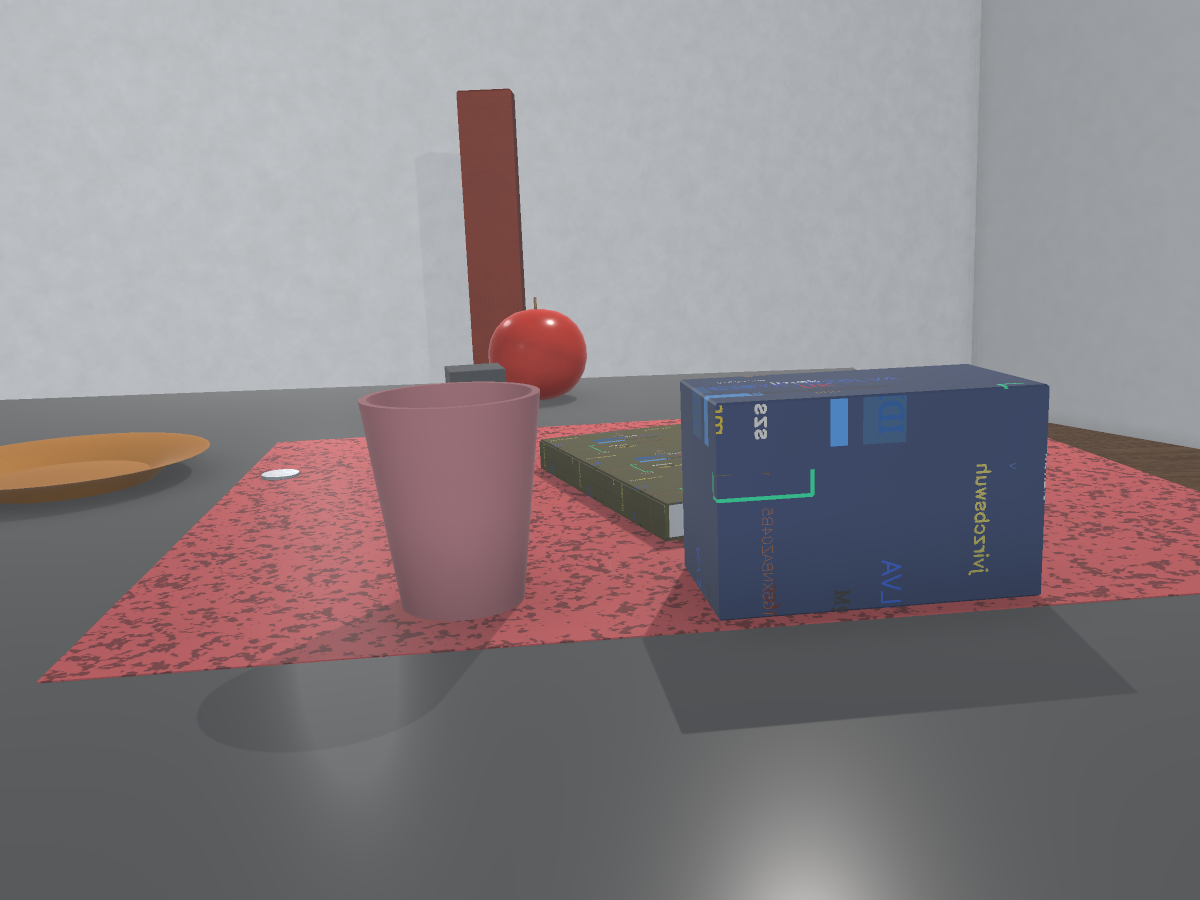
I'd like the distance from the camera to the box at column 863, row 488. Use cm. Roughly is fine.
=> Maybe 38 centimeters.
Which is farther from the spot the photo was taken from, the coin at column 280, row 474 or the cup at column 455, row 492?
=> My answer is the coin.
What distance is the spot at pixel column 715, row 362 from the camera at? Use cm. Roughly is fine.
=> Estimated at 377 centimeters.
How far does the camera sit from the spot at pixel column 1041, row 887? Use cm. Roughly is fine.
=> Roughly 23 centimeters from the viewpoint.
Camera distance of the spot at pixel column 830, row 549? Use cm. Roughly is fine.
=> 38 centimeters, roughly.
how far is it the box at column 863, row 488 to the cup at column 455, row 492
Use cm. Roughly is fine.
=> My estimate is 14 centimeters.
Estimate depth: the spot at pixel column 504, row 594. Use cm. Roughly is fine.
=> About 40 centimeters.
